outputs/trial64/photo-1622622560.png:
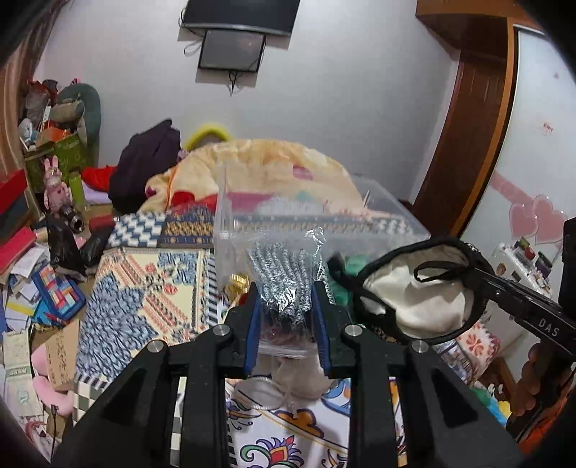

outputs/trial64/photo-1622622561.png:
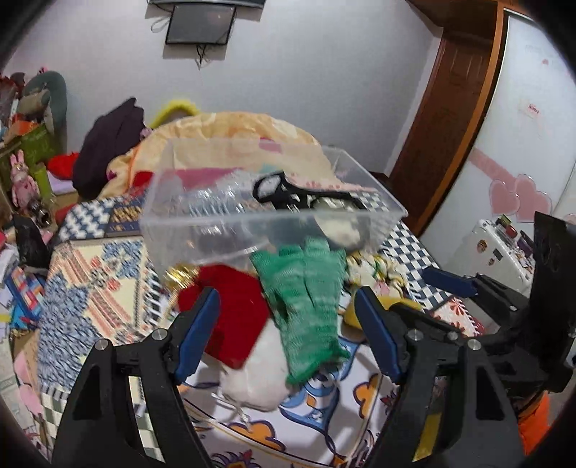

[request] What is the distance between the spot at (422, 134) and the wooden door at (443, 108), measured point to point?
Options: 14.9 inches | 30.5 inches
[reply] 14.9 inches
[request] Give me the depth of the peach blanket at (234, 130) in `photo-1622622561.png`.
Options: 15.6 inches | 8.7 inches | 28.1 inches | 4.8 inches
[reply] 28.1 inches
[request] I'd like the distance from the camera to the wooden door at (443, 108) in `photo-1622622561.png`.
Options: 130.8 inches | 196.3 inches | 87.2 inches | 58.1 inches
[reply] 58.1 inches
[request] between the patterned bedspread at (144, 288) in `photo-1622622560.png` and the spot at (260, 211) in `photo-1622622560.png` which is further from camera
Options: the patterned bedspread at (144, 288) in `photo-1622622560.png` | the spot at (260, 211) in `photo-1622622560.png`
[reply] the spot at (260, 211) in `photo-1622622560.png`
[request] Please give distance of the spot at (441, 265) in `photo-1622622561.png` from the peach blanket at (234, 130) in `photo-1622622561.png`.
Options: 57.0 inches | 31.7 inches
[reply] 57.0 inches
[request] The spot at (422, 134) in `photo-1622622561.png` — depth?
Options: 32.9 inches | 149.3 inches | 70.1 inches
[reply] 70.1 inches
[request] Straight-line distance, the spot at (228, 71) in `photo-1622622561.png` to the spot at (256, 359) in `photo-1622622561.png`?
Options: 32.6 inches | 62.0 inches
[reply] 62.0 inches
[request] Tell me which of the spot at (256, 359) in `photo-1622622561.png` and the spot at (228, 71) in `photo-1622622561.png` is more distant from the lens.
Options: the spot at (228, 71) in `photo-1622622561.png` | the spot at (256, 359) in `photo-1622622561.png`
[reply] the spot at (228, 71) in `photo-1622622561.png`
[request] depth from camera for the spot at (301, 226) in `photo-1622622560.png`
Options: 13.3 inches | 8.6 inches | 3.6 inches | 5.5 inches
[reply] 13.3 inches
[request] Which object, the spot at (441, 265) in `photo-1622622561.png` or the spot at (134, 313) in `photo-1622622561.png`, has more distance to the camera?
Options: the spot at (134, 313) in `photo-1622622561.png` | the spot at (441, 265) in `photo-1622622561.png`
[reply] the spot at (441, 265) in `photo-1622622561.png`
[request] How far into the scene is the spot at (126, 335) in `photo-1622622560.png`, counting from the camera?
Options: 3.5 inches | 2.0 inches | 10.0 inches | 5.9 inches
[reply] 5.9 inches
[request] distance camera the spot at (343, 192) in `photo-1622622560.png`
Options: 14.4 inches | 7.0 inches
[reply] 14.4 inches
